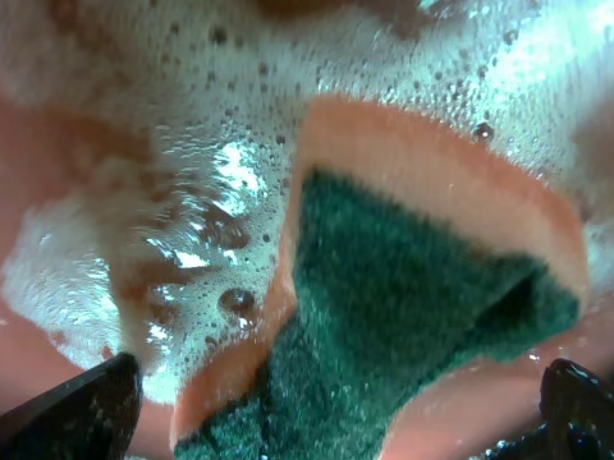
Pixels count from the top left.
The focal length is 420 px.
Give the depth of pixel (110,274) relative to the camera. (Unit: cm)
about 9 cm

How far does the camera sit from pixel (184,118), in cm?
about 7 cm

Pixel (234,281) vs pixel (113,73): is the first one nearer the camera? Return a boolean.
false

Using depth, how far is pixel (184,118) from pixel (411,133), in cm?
about 4 cm

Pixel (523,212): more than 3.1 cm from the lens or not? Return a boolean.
true

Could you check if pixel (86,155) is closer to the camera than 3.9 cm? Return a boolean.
false

